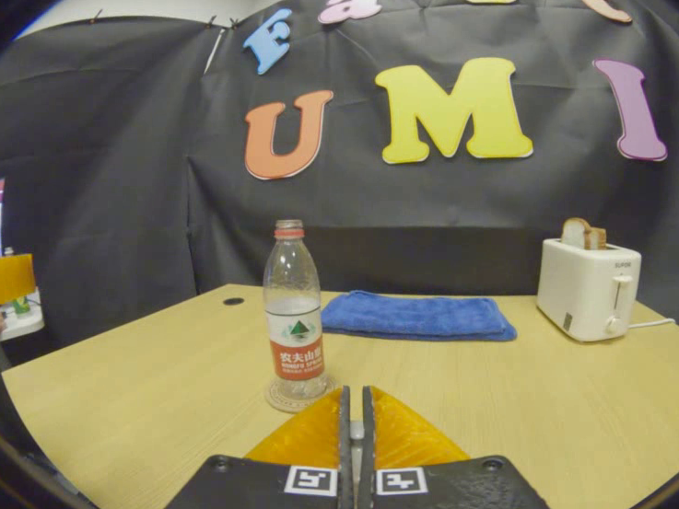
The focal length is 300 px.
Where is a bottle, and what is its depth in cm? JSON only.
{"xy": [290, 271], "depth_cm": 29.8}
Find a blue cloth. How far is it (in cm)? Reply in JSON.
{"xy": [372, 315], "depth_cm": 54.8}
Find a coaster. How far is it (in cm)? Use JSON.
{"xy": [290, 405], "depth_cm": 30.0}
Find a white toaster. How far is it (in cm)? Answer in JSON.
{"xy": [590, 278], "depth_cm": 35.3}
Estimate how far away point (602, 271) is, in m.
0.34
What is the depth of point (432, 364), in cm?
39.5
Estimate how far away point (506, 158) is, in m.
0.58
